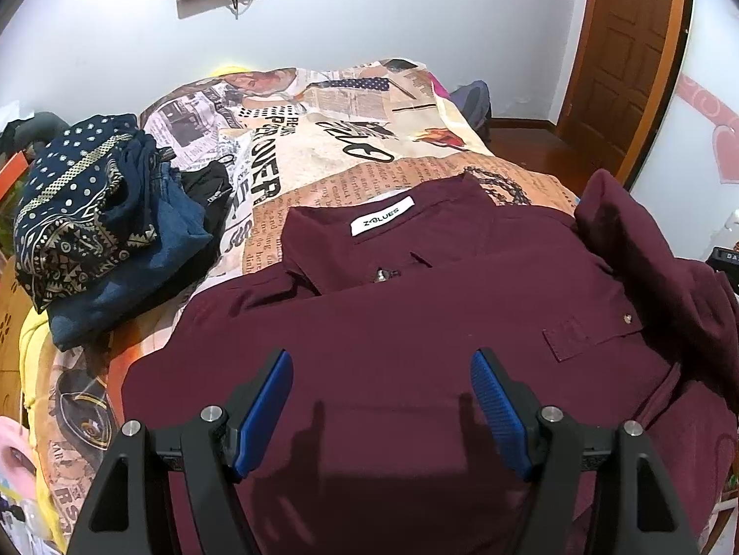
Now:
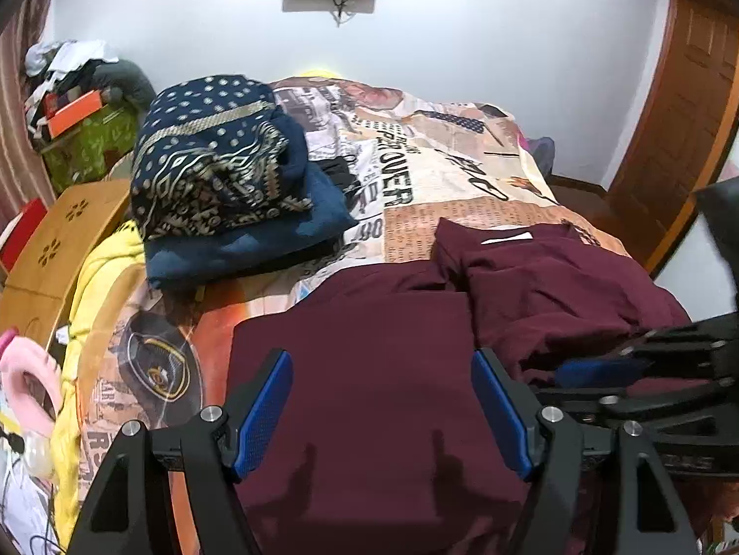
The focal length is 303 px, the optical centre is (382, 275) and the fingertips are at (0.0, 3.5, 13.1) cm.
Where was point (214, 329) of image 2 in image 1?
[118, 375]
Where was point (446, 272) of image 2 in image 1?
[290, 277]
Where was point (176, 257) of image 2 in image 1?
[66, 319]
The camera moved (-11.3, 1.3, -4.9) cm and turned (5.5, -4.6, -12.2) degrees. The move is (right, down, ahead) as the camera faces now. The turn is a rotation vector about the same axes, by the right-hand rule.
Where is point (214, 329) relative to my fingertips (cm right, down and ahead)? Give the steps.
Same point in image 1: (118, 375)
Lens distortion: too large to triangulate
Depth by eye ≈ 29.4 cm
Right of the camera ≈ -18.5 cm
Down from the camera ≈ 5.9 cm
From the fingertips = (right, down, depth) - fingertips = (-18.5, 5.9, 29.4) - (0.0, 3.5, 13.1) = (-18.5, 2.4, 16.3) cm
Between the fingers? no
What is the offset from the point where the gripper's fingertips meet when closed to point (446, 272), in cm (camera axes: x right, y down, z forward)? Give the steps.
Same point in image 1: (290, 277)
Lens distortion: small
Corrected for the turn = (290, 277) rotated by (-5.5, 4.6, 12.2) degrees = (314, 289)
Disparity in x = 314 - 446 = -132 px
Pixels from centre = 314 - 382 = -68 px
Depth = (focal length × move right - pixels from centre × move ahead) / disparity = (303 × (-11.3) - (-68) × (-4.9)) / (-132) = (-3423.9 - 333.2) / (-132) = -3757.1 / (-132) = 28.5 cm
Right of the camera ≈ 6.2 cm
Down from the camera ≈ -0.3 cm
From the fingertips = (right, down, depth) - fingertips = (6.2, -0.3, 28.5) - (0.0, 3.5, 13.1) = (6.2, -3.8, 15.4) cm
Between the fingers? no
